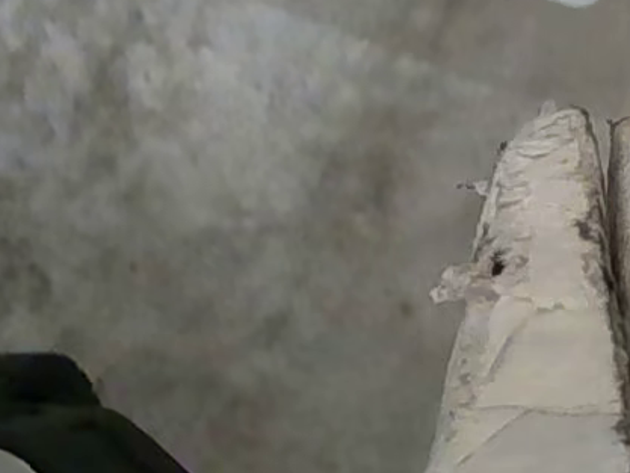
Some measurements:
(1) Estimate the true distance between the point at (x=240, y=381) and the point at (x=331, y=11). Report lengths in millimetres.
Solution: Just about 233 mm.
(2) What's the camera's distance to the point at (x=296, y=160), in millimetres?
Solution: I'd say 607 mm.
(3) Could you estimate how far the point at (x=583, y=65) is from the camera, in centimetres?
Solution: Depth: 56.0 cm.
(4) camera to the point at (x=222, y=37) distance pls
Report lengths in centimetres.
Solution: Estimated at 61.9 cm.
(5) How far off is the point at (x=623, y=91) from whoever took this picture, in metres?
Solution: The depth is 0.553 m.
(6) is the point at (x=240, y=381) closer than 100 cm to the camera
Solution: Yes
